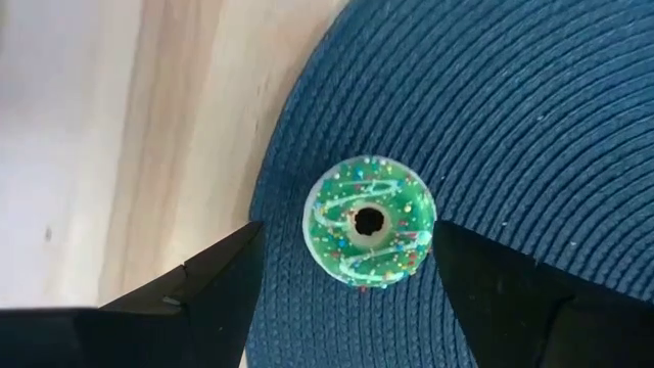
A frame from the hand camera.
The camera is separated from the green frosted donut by 0.125 m.
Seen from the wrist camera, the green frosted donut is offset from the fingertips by 0.006 m to the right.
